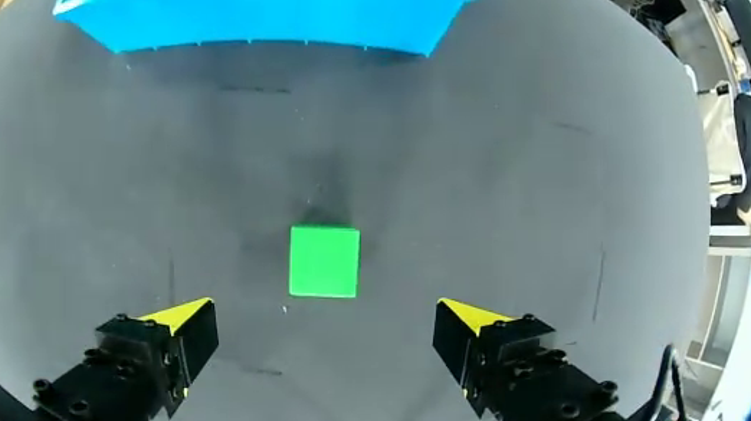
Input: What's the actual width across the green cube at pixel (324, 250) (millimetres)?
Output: 29 millimetres
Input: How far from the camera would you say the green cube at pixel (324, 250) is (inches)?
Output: 4.9 inches
